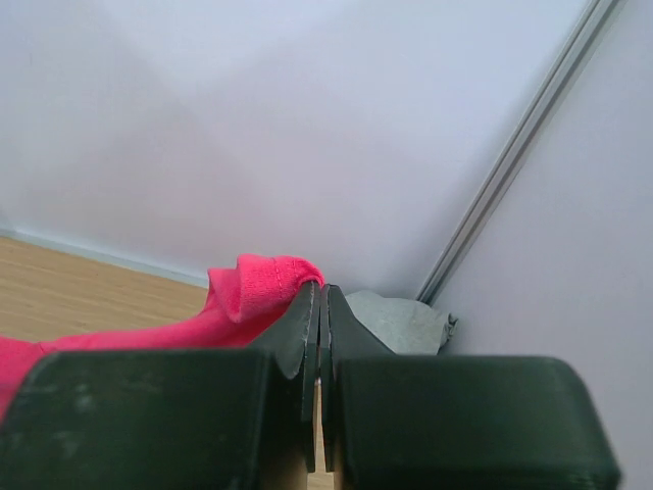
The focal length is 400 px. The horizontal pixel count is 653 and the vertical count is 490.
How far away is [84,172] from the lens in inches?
29.97

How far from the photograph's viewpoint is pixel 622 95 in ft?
1.566

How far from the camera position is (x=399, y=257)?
2.743 ft

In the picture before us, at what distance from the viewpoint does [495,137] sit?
670 millimetres

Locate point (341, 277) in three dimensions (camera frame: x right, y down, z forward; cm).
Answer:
(2.9, 7.1, 87.8)

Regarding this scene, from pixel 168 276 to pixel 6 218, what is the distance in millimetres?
360

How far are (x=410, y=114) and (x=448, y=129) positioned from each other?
0.227 ft

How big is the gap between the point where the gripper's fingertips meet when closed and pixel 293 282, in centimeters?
1.1

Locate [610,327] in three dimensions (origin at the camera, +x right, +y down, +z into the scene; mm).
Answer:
(286, 84, 400)

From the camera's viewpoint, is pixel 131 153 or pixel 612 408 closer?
pixel 612 408

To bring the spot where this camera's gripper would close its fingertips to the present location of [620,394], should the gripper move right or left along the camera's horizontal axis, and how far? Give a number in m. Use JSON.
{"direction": "right", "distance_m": 0.276}

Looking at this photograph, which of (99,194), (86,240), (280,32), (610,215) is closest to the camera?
(610,215)

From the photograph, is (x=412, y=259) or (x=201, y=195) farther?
(x=412, y=259)

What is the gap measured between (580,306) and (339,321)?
0.447 m

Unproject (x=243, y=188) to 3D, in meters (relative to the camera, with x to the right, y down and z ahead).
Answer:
(-0.161, -0.107, 0.760)

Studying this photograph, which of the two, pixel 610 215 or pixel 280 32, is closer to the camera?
pixel 610 215

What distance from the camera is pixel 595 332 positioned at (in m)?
0.416

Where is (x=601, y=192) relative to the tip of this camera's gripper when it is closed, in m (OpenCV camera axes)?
(0.324, -0.079, 0.316)

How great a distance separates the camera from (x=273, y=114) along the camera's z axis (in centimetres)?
67.2

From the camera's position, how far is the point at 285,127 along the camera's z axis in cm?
68.3

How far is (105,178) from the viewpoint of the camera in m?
0.766

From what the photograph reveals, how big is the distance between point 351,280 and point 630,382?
56.6cm

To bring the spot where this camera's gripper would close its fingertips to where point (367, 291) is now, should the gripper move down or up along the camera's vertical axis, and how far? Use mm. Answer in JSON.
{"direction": "down", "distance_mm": 80}

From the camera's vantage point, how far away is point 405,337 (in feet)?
2.325

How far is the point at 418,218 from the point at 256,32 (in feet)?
1.412

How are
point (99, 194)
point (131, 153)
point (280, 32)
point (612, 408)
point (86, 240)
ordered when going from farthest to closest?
point (86, 240) > point (99, 194) > point (131, 153) > point (280, 32) > point (612, 408)

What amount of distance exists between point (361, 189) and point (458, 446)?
2.385 feet
